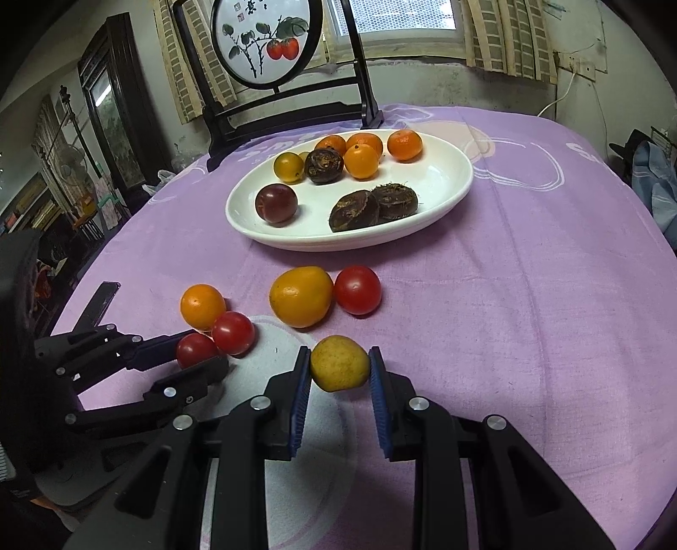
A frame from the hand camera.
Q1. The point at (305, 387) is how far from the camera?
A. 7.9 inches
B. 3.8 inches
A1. B

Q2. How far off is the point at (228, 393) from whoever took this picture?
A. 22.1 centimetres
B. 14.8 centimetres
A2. B

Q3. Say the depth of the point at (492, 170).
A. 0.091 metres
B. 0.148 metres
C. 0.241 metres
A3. C

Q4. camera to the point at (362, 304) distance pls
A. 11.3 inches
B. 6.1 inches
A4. B

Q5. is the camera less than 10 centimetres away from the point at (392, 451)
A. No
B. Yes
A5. B

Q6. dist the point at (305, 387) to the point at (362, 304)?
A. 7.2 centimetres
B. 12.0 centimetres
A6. A

